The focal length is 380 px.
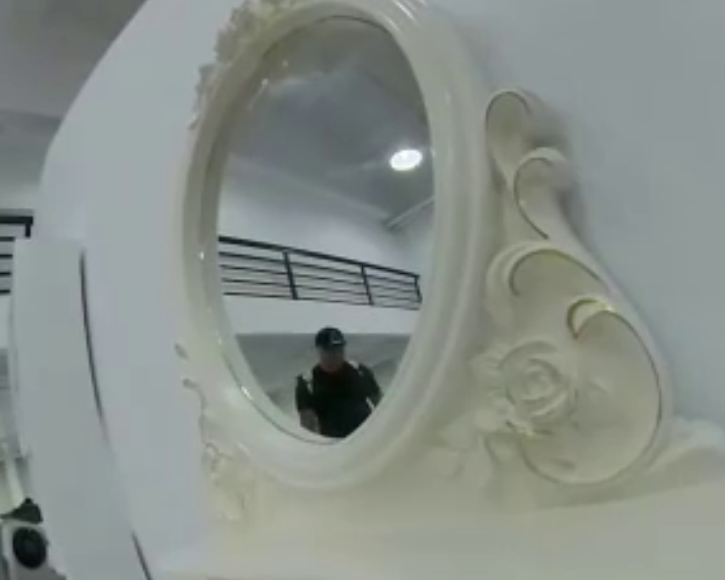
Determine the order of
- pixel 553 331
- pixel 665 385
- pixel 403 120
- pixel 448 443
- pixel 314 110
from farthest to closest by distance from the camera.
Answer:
pixel 314 110, pixel 403 120, pixel 448 443, pixel 553 331, pixel 665 385

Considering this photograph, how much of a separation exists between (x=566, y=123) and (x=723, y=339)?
211 mm

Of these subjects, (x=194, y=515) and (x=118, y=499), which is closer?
(x=194, y=515)

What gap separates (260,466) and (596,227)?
1.537ft

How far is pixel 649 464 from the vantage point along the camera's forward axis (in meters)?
0.188

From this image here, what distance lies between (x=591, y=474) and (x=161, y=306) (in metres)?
0.822

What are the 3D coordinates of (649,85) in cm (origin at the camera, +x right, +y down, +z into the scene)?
(21.2, -18.1, 25.2)

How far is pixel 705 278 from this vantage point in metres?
0.208

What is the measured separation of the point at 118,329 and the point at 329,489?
3.021 ft

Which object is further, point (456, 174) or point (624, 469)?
point (456, 174)

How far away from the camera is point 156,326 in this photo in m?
0.811

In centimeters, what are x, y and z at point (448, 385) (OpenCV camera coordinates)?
(6.9, 7.6, 30.0)

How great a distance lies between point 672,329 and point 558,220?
0.385 ft

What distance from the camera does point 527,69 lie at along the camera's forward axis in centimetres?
32.0

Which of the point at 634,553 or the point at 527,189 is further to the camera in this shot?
the point at 527,189

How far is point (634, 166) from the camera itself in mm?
252

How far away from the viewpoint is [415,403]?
1.029 feet

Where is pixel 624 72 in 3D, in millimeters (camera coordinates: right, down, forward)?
(197, -195, 266)

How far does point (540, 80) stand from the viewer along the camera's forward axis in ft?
1.021

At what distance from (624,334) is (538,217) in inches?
4.25

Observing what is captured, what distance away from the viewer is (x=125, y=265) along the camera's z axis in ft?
3.247

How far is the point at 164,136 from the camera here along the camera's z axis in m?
0.866

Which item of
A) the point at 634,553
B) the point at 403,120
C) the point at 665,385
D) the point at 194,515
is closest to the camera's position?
the point at 634,553
